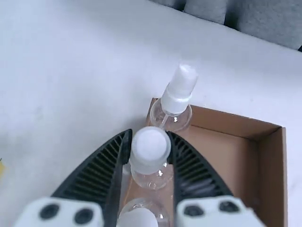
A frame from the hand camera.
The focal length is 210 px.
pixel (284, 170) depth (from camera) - 0.218 m
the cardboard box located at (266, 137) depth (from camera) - 0.269 m
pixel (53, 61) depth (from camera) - 0.362 m
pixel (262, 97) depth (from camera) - 0.324 m
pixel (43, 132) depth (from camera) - 0.306 m
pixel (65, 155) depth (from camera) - 0.291 m
